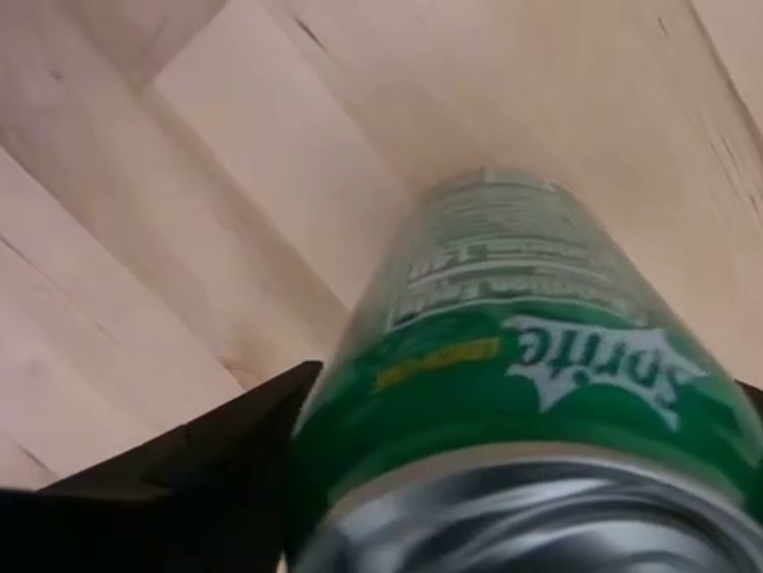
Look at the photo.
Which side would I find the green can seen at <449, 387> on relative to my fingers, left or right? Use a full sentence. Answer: To reach the green can seen at <449, 387>, the hand has to go left.
